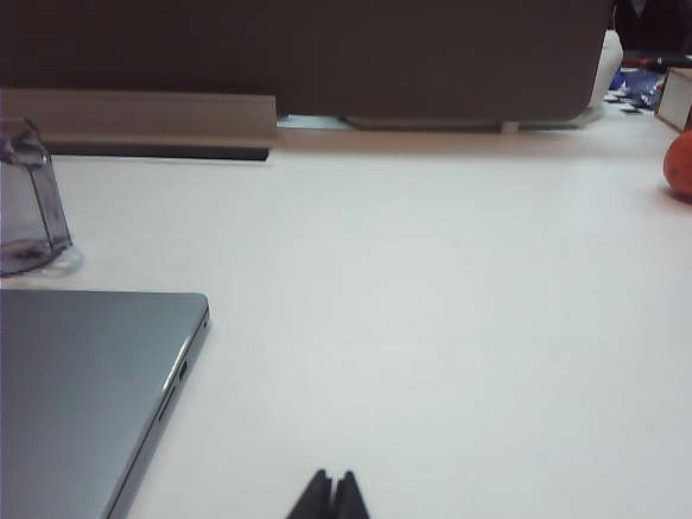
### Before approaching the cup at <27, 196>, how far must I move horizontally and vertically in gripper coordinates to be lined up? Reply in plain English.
To line the gripper up with the cup at <27, 196> in its own frame, it should move 25.8 cm to the left and 7.0 cm down.

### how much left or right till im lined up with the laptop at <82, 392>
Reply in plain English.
For the laptop at <82, 392>: 15.2 cm to the left.

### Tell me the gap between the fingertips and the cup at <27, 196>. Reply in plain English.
40.3 cm from the fingertips.

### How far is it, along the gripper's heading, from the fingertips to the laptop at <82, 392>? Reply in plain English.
14.5 cm along the approach axis.

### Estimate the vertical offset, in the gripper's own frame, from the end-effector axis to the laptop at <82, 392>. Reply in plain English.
The up/down offset of the laptop at <82, 392> from the tool axis, in the tool frame, is 11.4 cm down.

